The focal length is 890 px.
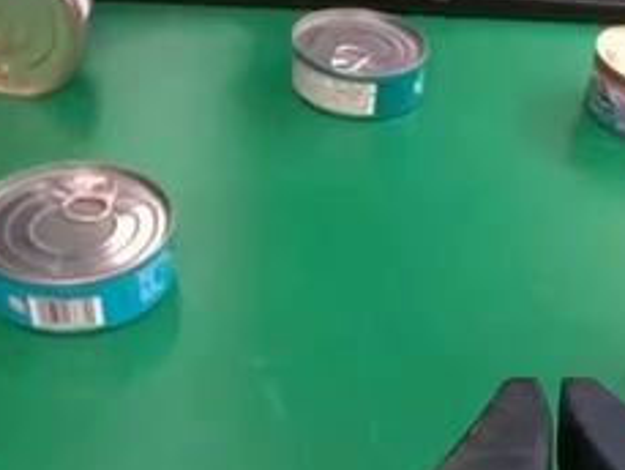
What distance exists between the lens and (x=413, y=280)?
44.8 cm

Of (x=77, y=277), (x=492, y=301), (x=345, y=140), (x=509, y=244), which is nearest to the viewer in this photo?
(x=77, y=277)

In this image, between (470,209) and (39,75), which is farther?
(39,75)

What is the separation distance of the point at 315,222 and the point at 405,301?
2.87 inches

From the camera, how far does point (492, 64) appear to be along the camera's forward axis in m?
0.632

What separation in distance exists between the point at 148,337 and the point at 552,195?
9.63 inches

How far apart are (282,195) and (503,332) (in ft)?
0.482

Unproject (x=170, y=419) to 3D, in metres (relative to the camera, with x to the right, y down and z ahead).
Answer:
(-0.056, 0.075, 0.376)

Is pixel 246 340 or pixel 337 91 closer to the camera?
pixel 246 340

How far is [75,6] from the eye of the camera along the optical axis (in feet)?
1.757

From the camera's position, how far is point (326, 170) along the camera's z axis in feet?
1.701

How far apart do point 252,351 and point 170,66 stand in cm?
25.2

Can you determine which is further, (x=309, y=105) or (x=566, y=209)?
(x=309, y=105)

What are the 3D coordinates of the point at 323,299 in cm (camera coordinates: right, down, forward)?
(0.7, 3.1, 43.5)

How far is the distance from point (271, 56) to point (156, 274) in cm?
24.7

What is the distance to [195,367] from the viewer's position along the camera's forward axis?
0.399 m

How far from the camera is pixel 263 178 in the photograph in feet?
1.666

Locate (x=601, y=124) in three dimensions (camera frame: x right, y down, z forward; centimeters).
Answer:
(19.3, -7.5, 57.7)

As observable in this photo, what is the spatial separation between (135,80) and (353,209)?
17.4 cm

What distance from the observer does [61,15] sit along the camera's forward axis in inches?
21.03

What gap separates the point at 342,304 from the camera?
433 mm

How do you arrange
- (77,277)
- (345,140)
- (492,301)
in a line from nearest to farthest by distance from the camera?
(77,277), (492,301), (345,140)

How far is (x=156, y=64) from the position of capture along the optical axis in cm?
59.6
